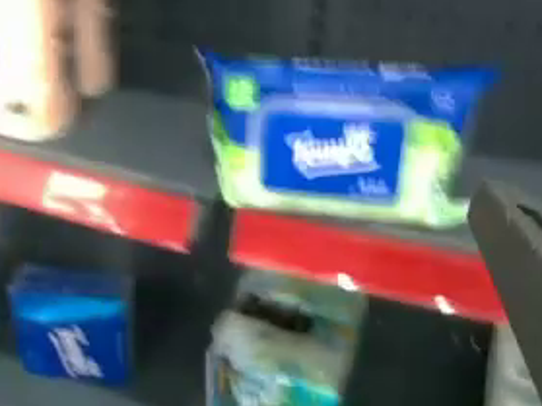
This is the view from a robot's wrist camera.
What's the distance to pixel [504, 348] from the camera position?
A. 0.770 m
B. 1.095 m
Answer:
A
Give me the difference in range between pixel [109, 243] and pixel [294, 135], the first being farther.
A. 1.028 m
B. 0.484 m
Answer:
B
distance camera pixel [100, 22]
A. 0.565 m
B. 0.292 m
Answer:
A
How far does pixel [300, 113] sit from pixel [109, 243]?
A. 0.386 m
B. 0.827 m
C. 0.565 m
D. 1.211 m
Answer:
C
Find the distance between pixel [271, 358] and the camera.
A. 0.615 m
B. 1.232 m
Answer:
A
